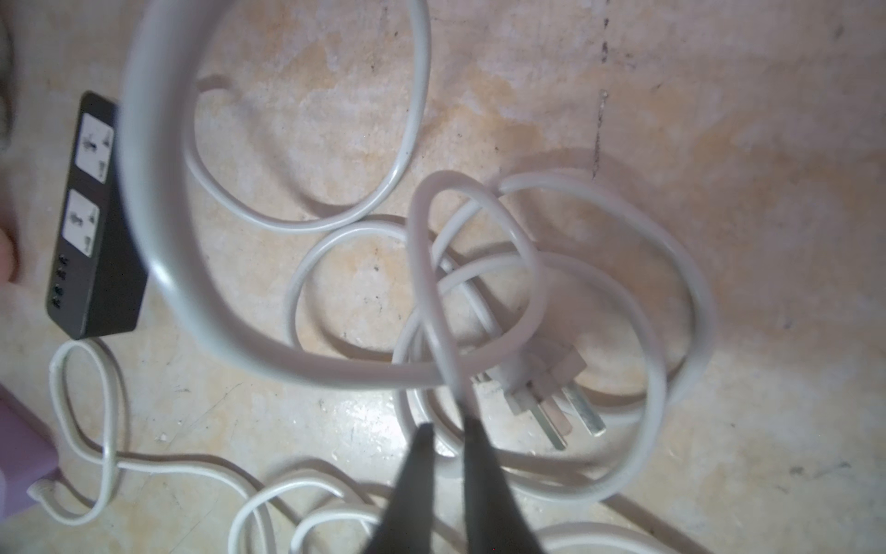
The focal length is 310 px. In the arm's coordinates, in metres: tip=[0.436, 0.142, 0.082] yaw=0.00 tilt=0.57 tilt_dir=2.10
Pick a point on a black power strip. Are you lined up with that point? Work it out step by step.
Black power strip: pixel (99, 275)
Going straight down, the gripper lands at: (489, 381)
Gap right in the picture: about -0.269 m
Gap up in the picture: about 0.049 m
Picture right, in the arm's axes = (cos(yaw), sin(yaw)) = (cos(0.00), sin(0.00)) = (1.000, 0.000)
Picture up, in the arm's axes = (-sin(yaw), cos(yaw)) = (0.000, 1.000)
Move = gap right * picture right + gap up * picture up = -0.269 * (1.000, 0.000) + 0.049 * (0.000, 1.000) = (-0.269, 0.049) m
Target = tip + move = (0.436, 0.142) + (-0.269, 0.049) = (0.167, 0.191) m
Distance to move = sqrt((-0.269)^2 + 0.049^2) = 0.273 m
Lined up (within 0.02 m)? 0.273 >= 0.02, so no
